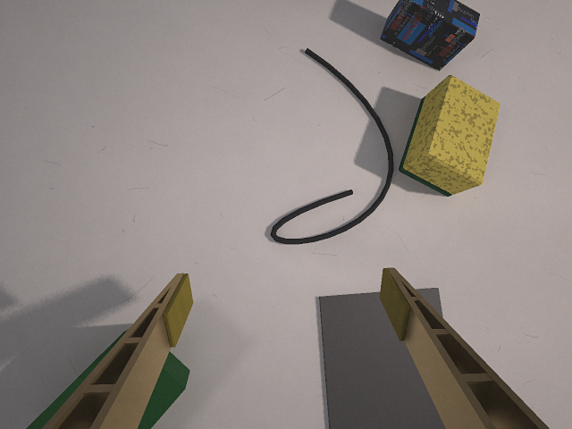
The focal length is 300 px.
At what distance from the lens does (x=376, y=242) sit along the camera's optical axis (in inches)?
10.30

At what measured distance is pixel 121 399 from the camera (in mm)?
86

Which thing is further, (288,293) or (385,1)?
(385,1)

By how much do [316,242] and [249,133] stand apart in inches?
4.24

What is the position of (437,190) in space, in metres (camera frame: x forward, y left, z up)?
(0.285, -0.143, 0.022)

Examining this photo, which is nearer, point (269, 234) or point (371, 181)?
point (269, 234)

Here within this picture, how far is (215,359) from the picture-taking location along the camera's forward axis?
0.700ft

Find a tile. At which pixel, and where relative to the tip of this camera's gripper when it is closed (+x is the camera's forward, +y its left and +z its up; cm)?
[372,366], offset (9.1, -6.7, -8.5)

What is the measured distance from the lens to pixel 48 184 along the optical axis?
212 millimetres

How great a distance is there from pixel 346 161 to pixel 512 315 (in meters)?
0.208

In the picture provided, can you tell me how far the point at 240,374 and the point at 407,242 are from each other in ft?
0.573

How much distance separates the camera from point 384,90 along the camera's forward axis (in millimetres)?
298

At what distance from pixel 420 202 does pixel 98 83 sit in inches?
11.38

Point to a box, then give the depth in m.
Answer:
[431,29], 0.283 m

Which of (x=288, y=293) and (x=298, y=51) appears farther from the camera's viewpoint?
(x=298, y=51)

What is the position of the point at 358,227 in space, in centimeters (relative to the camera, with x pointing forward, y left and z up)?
(26.1, -6.3, -1.1)

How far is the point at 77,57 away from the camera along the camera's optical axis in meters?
0.236

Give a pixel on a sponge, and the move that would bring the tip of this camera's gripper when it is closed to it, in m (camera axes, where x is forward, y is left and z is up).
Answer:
(450, 138), offset (0.109, -0.138, 0.098)

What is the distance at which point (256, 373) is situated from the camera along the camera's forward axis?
0.218 metres

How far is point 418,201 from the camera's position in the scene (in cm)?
28.0
